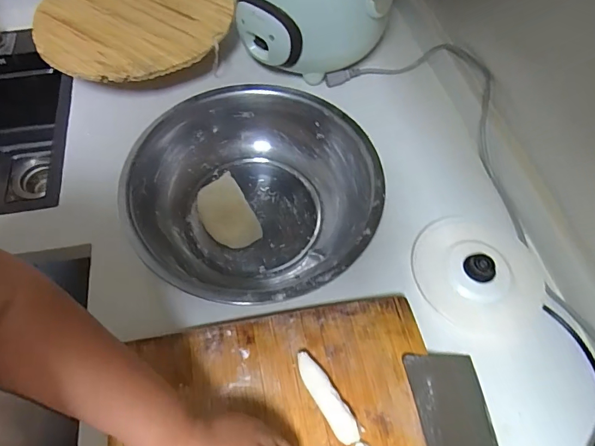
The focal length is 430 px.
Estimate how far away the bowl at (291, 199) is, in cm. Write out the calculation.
Opposite edges: (118, 194), (385, 194)
Real span: about 35.6 cm
Apparent span = 385 - 118 = 267 px
Depth = focal length * real span / apparent span = 430 * 35.6 / 267 = 57.3 cm
